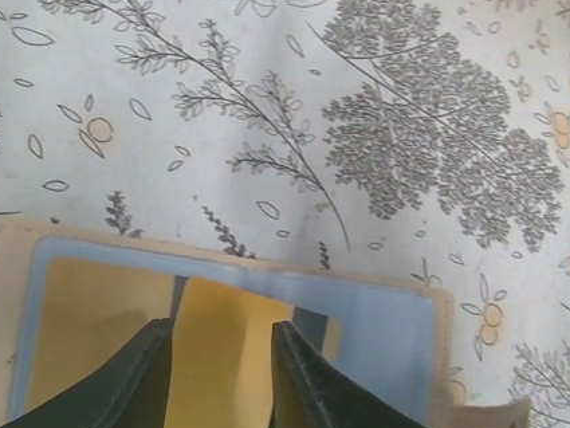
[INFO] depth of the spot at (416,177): 22 cm.
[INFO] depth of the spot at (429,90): 23 cm.
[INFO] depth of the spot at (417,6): 24 cm.
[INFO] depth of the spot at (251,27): 20 cm.
